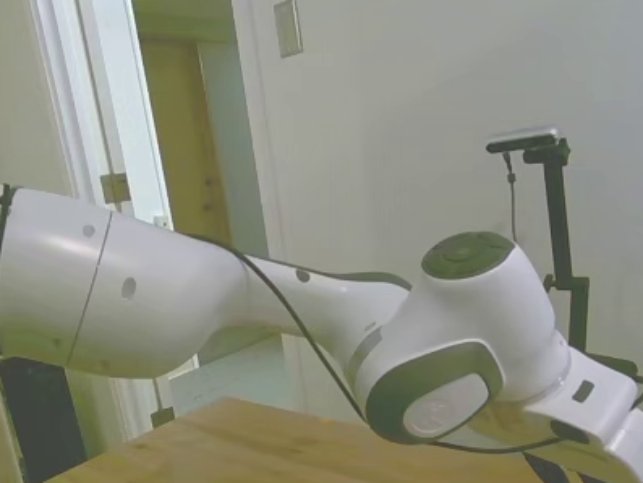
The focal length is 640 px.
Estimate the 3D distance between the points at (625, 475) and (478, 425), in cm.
15.7
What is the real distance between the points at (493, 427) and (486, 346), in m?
0.186
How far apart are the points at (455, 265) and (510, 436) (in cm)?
23.7
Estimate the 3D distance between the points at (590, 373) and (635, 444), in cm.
6.5
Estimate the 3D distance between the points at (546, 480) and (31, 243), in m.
0.541
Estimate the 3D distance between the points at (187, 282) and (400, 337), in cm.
17.0
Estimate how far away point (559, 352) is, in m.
0.517
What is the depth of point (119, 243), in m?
0.387
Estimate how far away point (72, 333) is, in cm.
38.3
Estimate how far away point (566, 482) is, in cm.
67.4
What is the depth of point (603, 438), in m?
0.493
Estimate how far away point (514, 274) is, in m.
0.464
